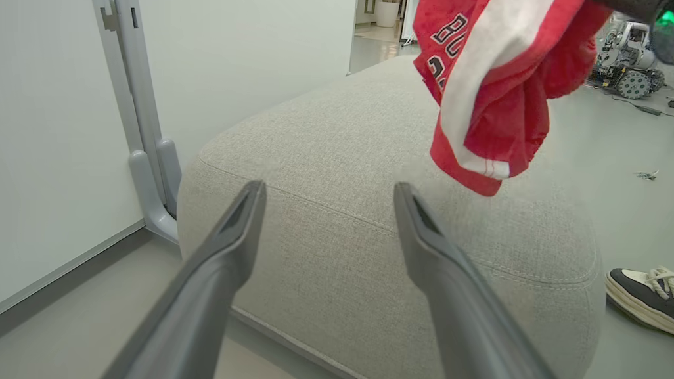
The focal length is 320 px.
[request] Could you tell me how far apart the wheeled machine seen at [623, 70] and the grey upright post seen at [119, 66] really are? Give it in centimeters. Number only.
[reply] 309.8
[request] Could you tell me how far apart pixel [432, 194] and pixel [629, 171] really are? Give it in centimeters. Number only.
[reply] 151.4
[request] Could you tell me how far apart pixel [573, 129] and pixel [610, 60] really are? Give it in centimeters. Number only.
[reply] 120.6
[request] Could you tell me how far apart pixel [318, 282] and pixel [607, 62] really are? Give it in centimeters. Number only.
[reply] 309.9
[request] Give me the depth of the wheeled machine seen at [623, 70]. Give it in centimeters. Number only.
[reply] 229.7
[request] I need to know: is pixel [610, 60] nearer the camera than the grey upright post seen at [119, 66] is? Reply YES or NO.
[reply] NO
